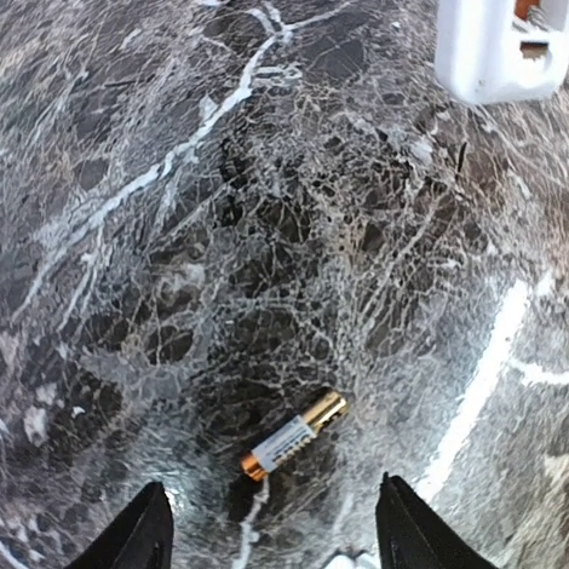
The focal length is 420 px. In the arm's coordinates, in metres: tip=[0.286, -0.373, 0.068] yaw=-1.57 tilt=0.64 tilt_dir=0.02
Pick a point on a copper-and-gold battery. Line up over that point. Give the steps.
Copper-and-gold battery: pixel (304, 426)
Where the gripper would land: (276, 461)
Offset right in the image: about 0.010 m
Offset up in the image: about 0.013 m
Image right, in the arm's axes = (cos(yaw), sin(yaw)) = (cos(-1.57), sin(-1.57)) = (0.001, -1.000)
Image up, in the arm's axes = (-sin(yaw), cos(yaw)) = (1.000, 0.001)
Move = offset right * image right + offset up * image up = 0.010 * (0.001, -1.000) + 0.013 * (1.000, 0.001) = (0.013, -0.010) m
Target = tip + move = (0.286, -0.373) + (0.013, -0.010) = (0.299, -0.383) m
Distance to move = sqrt(0.013^2 + (-0.010)^2) = 0.016 m
Lined up to begin with (within 0.02 m)? 0.016 < 0.02, so yes
